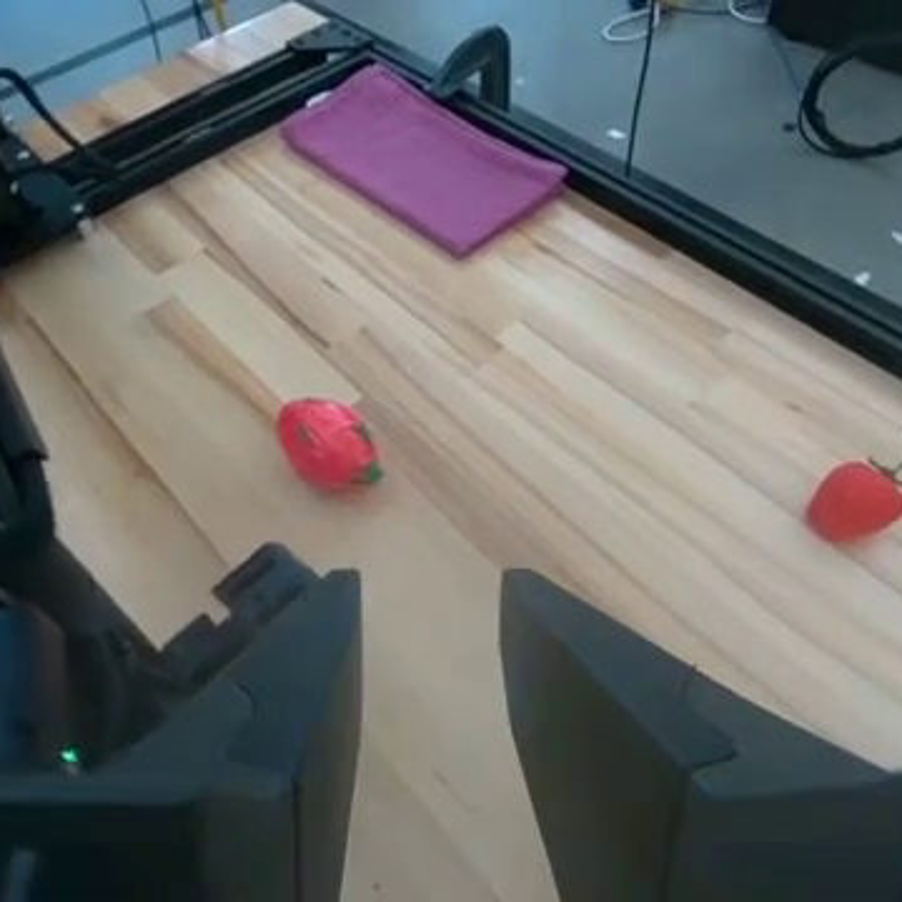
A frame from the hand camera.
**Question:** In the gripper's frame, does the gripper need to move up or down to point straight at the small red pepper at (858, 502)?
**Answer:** Down.

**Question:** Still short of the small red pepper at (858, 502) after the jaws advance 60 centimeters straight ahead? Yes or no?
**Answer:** No.

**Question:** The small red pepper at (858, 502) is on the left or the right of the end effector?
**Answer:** Right.

